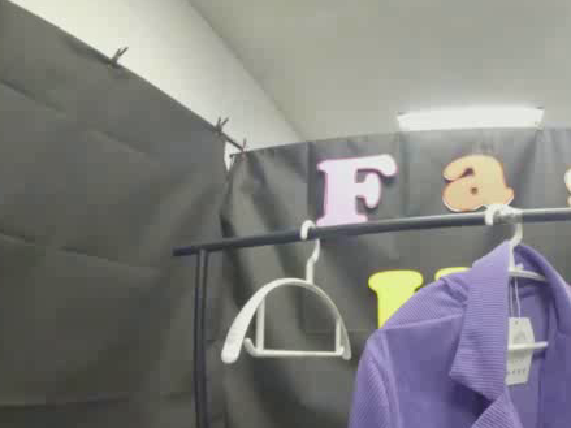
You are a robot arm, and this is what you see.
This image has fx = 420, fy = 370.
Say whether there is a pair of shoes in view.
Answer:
No, no shoes are visible.
Determine whether the surface at (325, 103) is positioned at a distance of less than 100 centimetres from the camera. Return a boolean.
Answer:
false
How much distance lies between the black rail at (476, 219) and the surface at (489, 0), point to point?
Answer:
approx. 205 centimetres
How far back from the lens is the surface at (285, 376)?
Answer:
approx. 113 centimetres
Depth difference? the surface at (95, 409) vs. the black rail at (476, 219).
Answer:
approx. 37 centimetres
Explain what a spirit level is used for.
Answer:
A spirit level is used to check whether a surface is perfectly horizontal or vertical.
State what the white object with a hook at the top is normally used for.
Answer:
It is used for hanging up clothes.
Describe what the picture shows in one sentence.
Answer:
A dark clothes rack holds an empty white hanger and a purple jacket on another hanger, in front of a black sheet backdrop with colourful letters.
